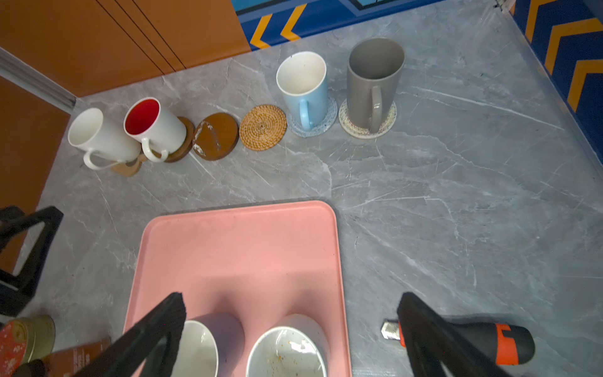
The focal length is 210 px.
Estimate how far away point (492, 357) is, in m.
0.250
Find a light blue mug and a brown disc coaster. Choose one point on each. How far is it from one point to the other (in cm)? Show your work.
Light blue mug: pixel (302, 69), depth: about 37.4 cm
Brown disc coaster: pixel (216, 132), depth: about 46.8 cm
Gap across the image: about 20.3 cm
Depth gap = 46.8 - 37.4 = 9.4 cm
Total distance = sqrt(gap across the image^2 + depth gap^2) = sqrt(20.3^2 + 9.4^2) = 22.4 cm
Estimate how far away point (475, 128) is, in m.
0.360
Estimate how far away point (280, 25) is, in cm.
52.4
